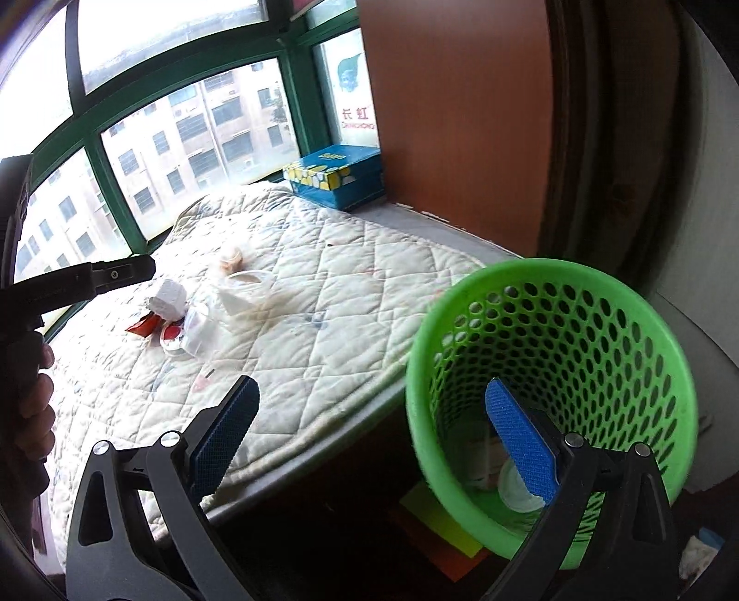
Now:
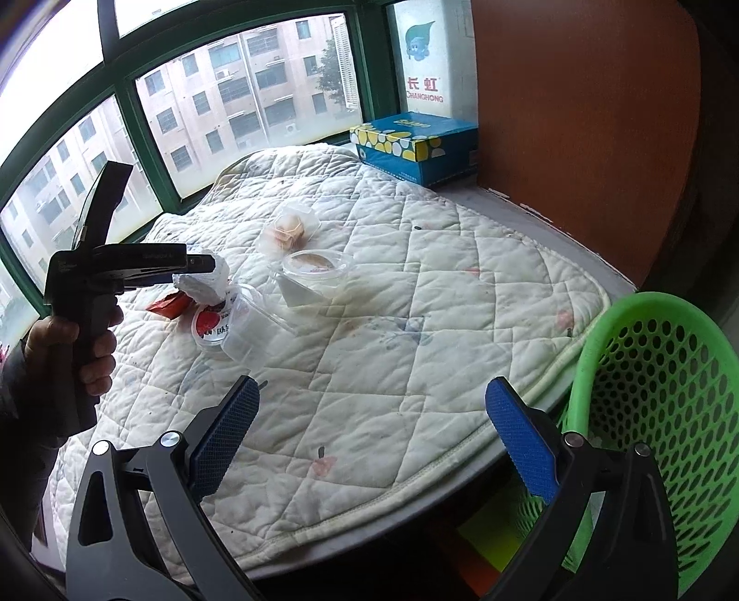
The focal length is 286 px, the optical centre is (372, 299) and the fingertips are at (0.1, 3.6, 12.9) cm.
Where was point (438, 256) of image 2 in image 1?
[341, 265]
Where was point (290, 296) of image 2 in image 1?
[229, 307]
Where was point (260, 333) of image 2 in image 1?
[209, 335]
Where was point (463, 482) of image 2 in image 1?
[352, 428]
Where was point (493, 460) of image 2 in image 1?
[377, 410]
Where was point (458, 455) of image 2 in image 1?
[345, 405]
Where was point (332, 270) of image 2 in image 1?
[258, 284]
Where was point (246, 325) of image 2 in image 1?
[198, 330]
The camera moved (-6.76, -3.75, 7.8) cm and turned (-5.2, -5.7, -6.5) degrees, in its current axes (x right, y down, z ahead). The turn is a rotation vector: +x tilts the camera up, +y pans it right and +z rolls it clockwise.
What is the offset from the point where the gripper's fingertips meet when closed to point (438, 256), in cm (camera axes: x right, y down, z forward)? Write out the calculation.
Same point in image 1: (341, 265)
Lens distortion: small
Without the rotation = (341, 265) rotated by (5.2, 5.7, 6.5) degrees = (375, 237)
Disparity in x = 375 - 438 = -63 px
Pixels from centre = 375 - 372 = 3 px
Depth = (focal length * move right - pixels from centre * move ahead) / disparity = (286 * (-6.76) - 3 * 7.8) / (-63) = (-1933.36 - 23.4) / (-63) = -1956.76 / (-63) = 31.1 cm
Right of the camera: about 7.3 cm
Down from the camera: about -4.7 cm
From the fingertips = (right, down, depth) - fingertips = (7.3, -4.7, 31.1) - (0.1, 3.6, 12.9) = (7.2, -8.3, 18.2) cm
Between the fingers? no
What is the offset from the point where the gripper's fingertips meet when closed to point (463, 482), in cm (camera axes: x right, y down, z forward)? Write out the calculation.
Same point in image 1: (352, 428)
Lens distortion: too large to triangulate
Estimated depth: about 16.0 cm
Right of the camera: about 6.3 cm
Down from the camera: about 12.7 cm
From the fingertips = (right, down, depth) - fingertips = (6.3, 12.7, 16.0) - (0.1, 3.6, 12.9) = (6.2, 9.1, 3.1) cm
Between the fingers? no
